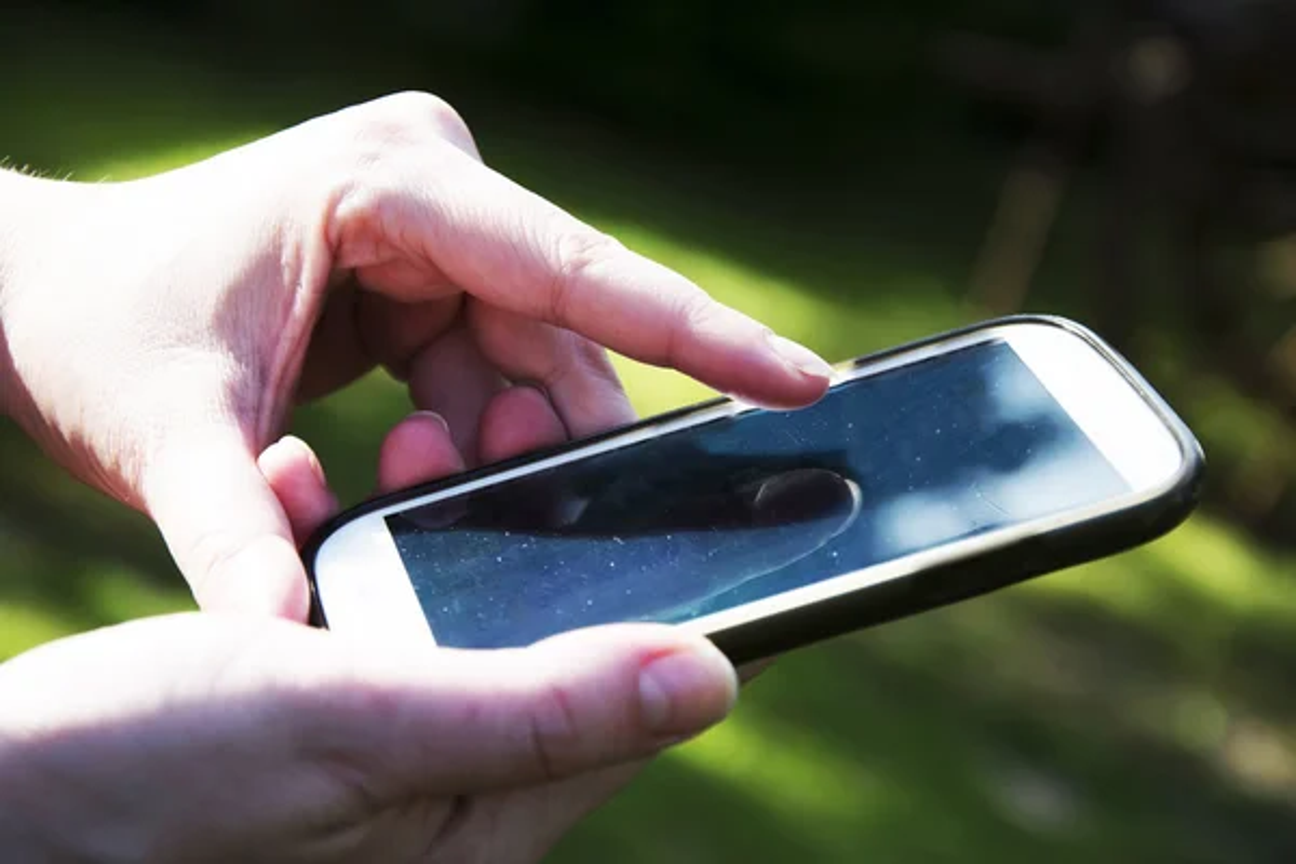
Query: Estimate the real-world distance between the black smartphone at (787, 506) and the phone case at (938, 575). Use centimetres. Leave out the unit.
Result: 3.3
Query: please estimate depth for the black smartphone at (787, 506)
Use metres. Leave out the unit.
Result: 0.373
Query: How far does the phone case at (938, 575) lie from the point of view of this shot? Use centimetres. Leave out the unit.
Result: 34.9
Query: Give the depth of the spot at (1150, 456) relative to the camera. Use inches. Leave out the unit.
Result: 14.2
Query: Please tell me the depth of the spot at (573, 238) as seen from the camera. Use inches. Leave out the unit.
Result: 15.9
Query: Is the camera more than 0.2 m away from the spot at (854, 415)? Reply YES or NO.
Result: YES.
